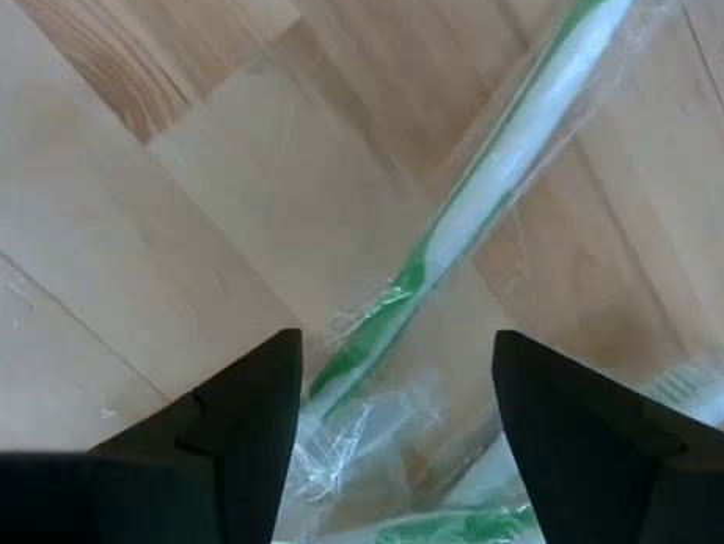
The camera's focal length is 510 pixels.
In the tool frame, what is the left/right and up/down move toward the green toothbrush at (478, 198)? I need it in inches. -> 0.7 inches right, 1.1 inches up.
In the approach direction, what's the distance between the fingertips and the green toothbrush at (478, 198)? I need it in inches. -> 0.9 inches.
